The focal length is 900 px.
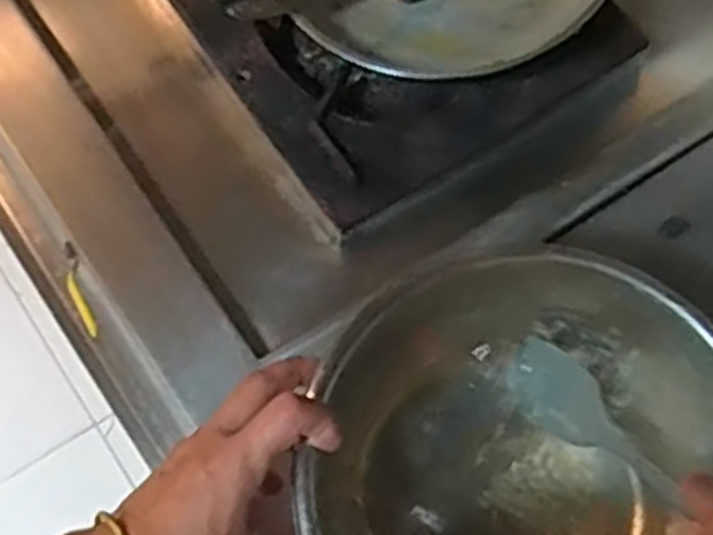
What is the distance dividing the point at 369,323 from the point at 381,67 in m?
0.24

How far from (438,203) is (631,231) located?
0.484 feet

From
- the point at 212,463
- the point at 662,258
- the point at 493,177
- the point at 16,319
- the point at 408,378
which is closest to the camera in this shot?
the point at 212,463

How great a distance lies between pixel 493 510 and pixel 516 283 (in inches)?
6.03

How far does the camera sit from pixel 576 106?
29.66 inches

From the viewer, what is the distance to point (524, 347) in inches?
24.84

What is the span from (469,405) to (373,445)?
72mm

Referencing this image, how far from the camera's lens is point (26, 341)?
136.7 centimetres

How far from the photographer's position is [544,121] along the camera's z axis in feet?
2.43

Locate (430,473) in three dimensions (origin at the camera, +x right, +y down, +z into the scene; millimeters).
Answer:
(50, 140, 600)

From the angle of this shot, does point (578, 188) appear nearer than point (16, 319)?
Yes

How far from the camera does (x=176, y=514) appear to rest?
454 mm

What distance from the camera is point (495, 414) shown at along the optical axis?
0.61 metres

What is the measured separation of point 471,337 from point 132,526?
26.8cm

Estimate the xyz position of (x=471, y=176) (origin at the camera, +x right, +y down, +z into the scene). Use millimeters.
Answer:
(91, -71, 728)

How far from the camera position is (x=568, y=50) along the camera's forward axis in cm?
70.6

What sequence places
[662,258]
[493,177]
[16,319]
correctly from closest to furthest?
1. [662,258]
2. [493,177]
3. [16,319]

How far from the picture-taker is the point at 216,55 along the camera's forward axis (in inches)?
28.20

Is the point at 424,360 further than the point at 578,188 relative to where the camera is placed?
No

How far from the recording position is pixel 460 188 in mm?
729

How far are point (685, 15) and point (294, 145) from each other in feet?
1.27

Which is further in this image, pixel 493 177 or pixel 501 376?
pixel 493 177

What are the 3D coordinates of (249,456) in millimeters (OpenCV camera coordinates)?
(-55, 98, 460)
